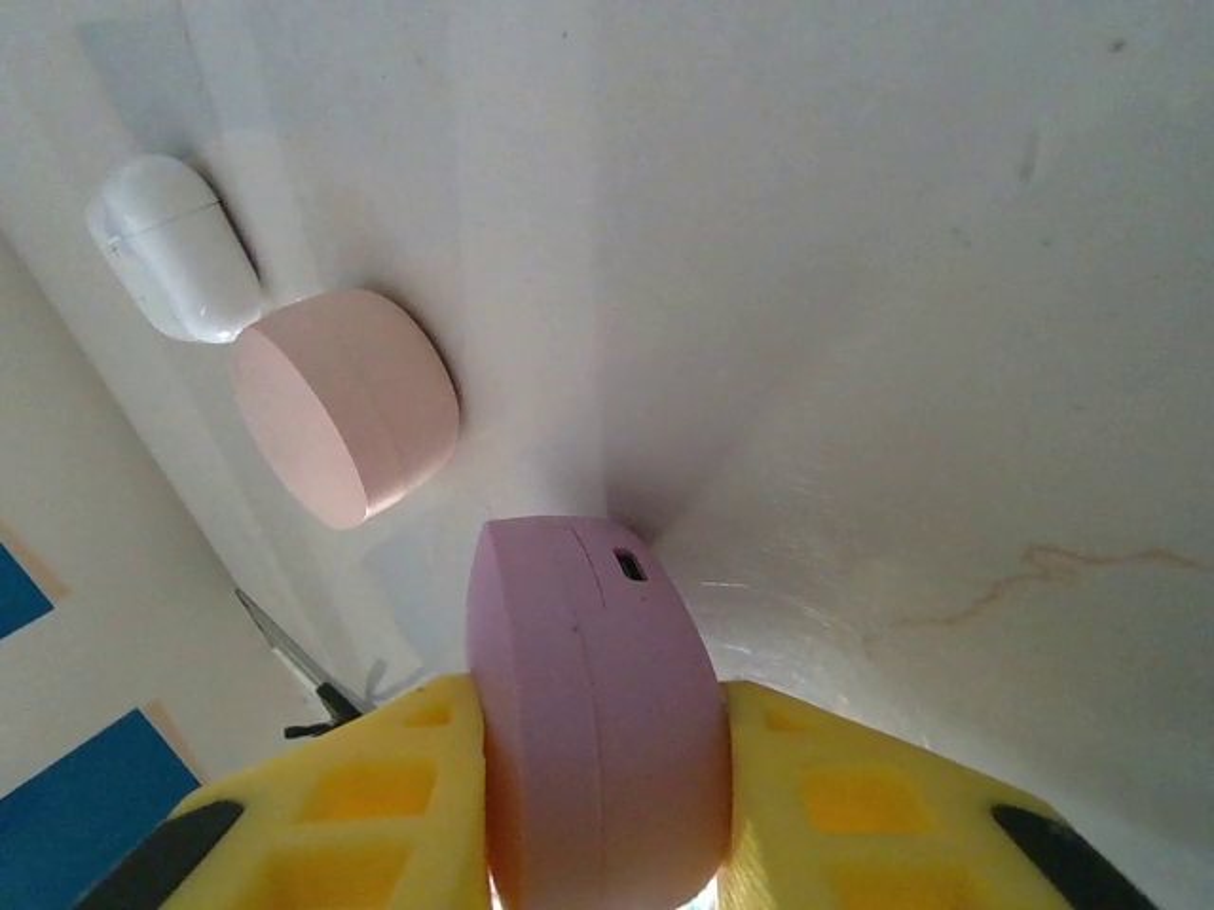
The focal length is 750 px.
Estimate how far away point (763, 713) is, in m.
0.08
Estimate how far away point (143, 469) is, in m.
0.67
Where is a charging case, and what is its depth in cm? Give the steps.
Position in the image: (592, 668)
Endpoints: (487, 724), (721, 700)
Span in the image = sqrt((721 - 487)**2 + (724 - 700)**2) = 235 px
Real span ~ 2.5 cm
Depth = focal length * real span / span in the image = 750 * 2.5 / 235 = 8.0 cm
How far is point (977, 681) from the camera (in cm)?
8.0
